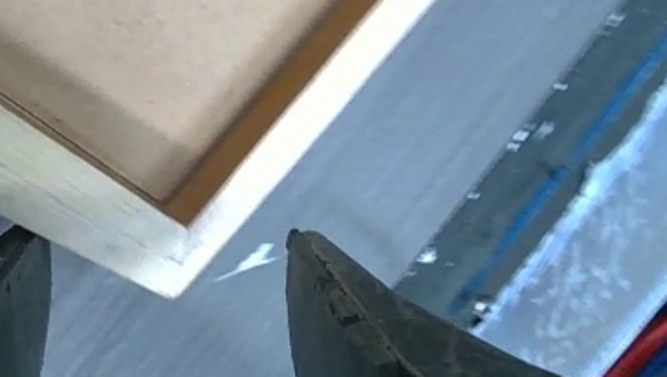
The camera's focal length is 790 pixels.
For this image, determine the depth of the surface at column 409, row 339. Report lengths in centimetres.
9.5 cm.
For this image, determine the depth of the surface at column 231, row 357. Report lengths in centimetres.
25.1 cm.
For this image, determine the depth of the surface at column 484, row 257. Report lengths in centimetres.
36.6 cm.
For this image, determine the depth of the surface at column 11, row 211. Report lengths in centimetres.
13.3 cm.
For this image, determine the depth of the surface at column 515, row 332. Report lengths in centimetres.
47.3 cm.
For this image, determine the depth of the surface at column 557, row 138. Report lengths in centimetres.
35.0 cm.
